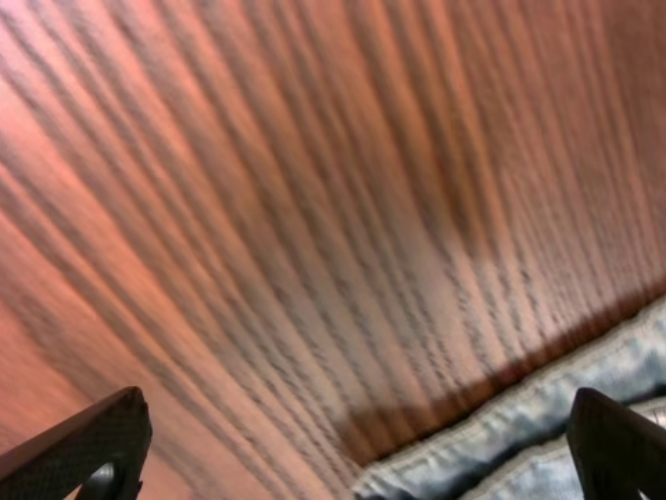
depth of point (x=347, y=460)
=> 5.9 inches
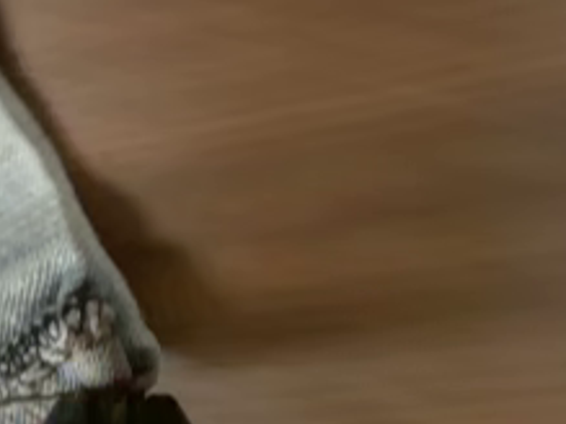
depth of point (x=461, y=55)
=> 3.7 inches
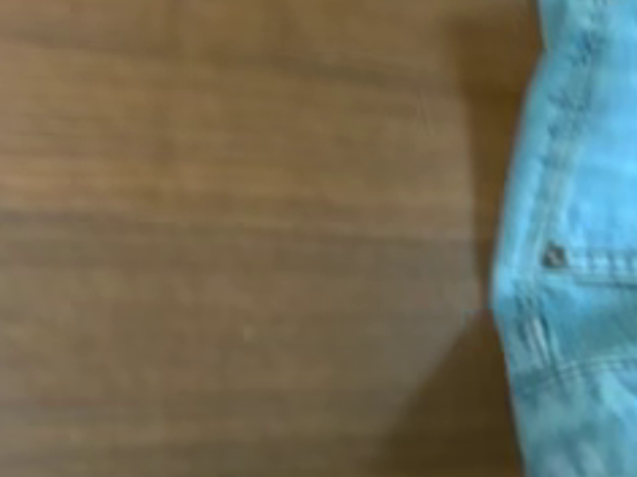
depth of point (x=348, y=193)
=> 11.7 inches
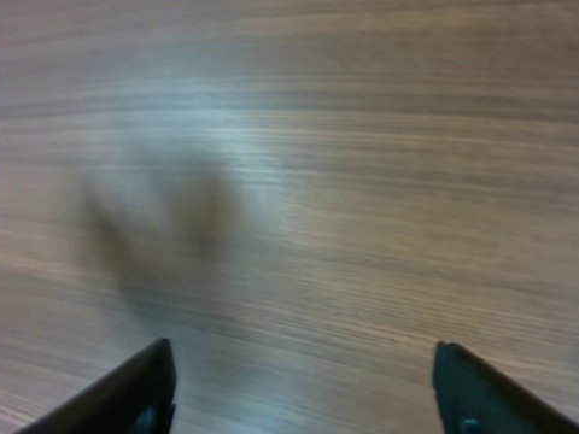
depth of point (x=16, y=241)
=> 14.7 inches
